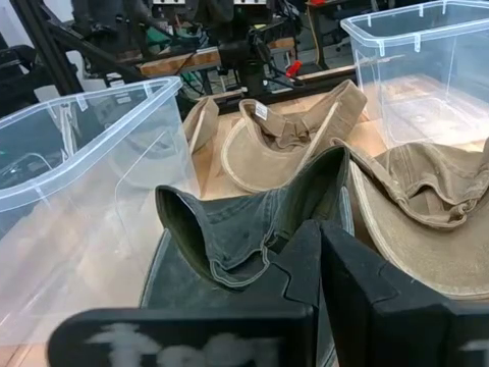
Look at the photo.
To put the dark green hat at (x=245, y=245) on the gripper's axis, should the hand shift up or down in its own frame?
down
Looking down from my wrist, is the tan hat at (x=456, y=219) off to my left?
no
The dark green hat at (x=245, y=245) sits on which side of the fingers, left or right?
left
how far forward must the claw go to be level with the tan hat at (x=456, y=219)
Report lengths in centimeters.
16.6
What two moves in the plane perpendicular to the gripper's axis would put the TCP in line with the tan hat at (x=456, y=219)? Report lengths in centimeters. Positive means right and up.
13.3, -7.6
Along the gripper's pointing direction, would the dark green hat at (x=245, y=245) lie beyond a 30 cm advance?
no
